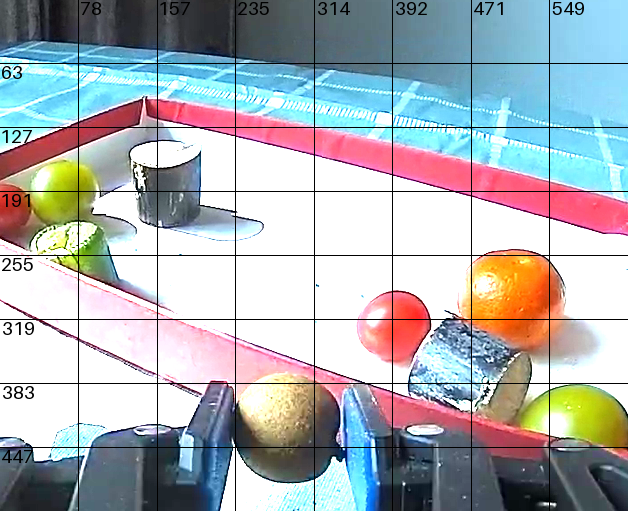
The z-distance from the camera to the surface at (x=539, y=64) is 42.4in.
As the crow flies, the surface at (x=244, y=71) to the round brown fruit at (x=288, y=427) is 22.0in.
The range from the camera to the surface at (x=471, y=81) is 45.7in.
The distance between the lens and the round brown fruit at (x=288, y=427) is 5.1in.
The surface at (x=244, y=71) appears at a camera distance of 25.2in.
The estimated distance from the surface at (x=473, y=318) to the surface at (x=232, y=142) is 8.0in.
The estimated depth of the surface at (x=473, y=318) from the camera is 10.0in.
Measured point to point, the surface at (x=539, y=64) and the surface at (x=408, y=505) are 43.9in apart.
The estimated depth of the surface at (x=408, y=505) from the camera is 3.8in.
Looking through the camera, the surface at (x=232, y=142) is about 15.7in away.
